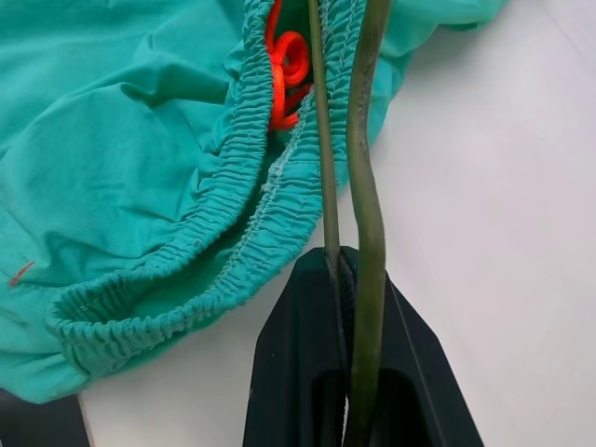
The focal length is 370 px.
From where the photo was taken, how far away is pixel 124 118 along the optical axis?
0.133 metres

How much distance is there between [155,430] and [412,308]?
0.107 m

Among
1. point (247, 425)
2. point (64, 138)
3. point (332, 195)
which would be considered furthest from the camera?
point (64, 138)

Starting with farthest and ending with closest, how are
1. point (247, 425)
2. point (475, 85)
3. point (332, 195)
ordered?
point (475, 85), point (332, 195), point (247, 425)

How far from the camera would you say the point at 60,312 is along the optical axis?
9.3cm

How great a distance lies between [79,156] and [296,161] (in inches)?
3.04

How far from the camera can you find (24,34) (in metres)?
0.159

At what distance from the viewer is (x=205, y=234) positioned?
0.108m

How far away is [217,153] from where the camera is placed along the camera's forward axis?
12.7 cm

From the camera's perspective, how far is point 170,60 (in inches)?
5.56

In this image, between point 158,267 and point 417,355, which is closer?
point 417,355

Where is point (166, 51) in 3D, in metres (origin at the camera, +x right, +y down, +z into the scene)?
(-0.052, -0.070, 0.149)

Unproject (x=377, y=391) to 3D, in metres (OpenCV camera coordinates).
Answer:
(0.014, 0.028, 0.061)

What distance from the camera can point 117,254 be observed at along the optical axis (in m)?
0.115

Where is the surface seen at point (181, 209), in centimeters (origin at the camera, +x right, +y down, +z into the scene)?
(-3.8, -0.5, 12.6)

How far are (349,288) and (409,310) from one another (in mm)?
12

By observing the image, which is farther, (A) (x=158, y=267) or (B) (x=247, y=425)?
(A) (x=158, y=267)

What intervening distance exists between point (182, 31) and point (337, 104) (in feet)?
0.328

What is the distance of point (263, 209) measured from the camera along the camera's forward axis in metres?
0.097

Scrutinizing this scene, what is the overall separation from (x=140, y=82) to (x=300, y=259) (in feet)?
0.338

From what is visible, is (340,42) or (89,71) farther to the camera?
(89,71)

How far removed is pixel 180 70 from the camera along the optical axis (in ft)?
0.463
